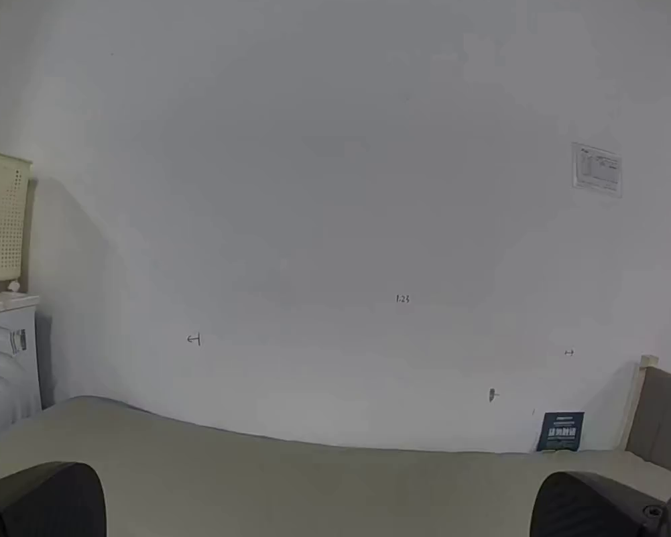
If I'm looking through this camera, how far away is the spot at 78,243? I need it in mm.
About 1173 millimetres
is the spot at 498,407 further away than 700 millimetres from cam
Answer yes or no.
Yes
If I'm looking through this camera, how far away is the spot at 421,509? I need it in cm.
About 76.1 centimetres
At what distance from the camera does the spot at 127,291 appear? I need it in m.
About 1.165 metres
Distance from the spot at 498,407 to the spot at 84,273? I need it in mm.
About 1500 millimetres
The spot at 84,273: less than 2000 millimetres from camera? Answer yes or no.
Yes
